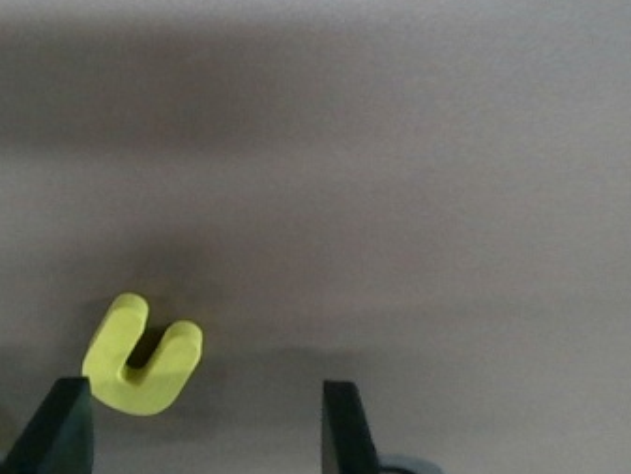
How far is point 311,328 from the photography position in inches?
7.00

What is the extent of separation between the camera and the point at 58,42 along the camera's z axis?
5.82 inches

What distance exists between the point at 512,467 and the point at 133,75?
137 millimetres

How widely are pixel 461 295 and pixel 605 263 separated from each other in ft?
0.117

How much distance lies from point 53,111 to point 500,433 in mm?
136

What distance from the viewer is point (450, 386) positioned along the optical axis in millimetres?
188

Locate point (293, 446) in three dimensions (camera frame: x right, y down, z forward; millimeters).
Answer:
(-6, 52, 188)

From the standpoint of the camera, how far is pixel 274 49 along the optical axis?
0.506ft

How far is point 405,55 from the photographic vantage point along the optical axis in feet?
0.519

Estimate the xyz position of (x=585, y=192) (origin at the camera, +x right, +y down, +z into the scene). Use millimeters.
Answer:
(63, -11, 174)

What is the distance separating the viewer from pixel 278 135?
0.527ft

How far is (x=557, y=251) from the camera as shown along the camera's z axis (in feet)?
0.587

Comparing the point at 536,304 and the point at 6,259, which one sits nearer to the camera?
the point at 6,259

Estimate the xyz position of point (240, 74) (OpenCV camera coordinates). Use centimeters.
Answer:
(-1.6, -3.6, 15.5)

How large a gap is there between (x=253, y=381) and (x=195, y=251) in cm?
3.6

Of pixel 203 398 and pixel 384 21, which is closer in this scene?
pixel 384 21

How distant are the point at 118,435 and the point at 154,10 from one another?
103 mm

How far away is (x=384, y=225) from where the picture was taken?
0.561 ft

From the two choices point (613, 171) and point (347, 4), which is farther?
point (613, 171)

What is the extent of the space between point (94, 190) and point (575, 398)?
0.426 feet

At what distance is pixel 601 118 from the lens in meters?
0.169
